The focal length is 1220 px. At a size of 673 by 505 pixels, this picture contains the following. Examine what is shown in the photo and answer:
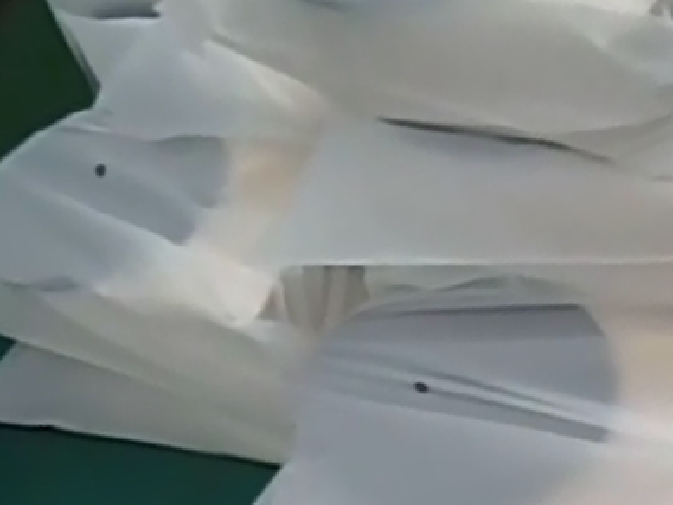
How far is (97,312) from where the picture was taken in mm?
442

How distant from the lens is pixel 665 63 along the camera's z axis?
13.15 inches

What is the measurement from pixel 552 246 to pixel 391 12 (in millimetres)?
85

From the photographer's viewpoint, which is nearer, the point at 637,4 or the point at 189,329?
the point at 637,4

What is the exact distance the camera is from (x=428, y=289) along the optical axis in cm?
39.5

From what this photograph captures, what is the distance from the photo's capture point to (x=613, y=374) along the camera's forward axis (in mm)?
367

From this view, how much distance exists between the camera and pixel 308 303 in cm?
43.4

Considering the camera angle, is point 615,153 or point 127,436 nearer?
point 615,153

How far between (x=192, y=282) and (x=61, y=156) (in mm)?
92

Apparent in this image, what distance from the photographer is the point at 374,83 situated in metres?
0.39

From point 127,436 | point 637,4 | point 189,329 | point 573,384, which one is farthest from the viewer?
point 127,436

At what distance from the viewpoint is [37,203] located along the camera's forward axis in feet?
1.52

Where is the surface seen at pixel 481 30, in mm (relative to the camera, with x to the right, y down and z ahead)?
(42, -64, 351)

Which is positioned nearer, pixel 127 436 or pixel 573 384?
pixel 573 384

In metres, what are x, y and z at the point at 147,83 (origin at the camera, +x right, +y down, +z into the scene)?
(-0.070, -0.064, 0.480)

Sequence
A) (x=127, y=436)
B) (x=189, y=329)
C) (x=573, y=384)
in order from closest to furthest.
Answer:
1. (x=573, y=384)
2. (x=189, y=329)
3. (x=127, y=436)

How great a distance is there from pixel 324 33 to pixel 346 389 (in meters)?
0.11

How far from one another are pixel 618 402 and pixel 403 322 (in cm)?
7.5

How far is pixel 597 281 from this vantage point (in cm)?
38.4

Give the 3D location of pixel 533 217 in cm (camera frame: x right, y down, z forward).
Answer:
(6.0, -1.1, 36.9)

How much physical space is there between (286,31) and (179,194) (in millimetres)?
90

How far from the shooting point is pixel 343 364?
1.261ft

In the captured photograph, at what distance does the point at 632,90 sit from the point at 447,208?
72 mm
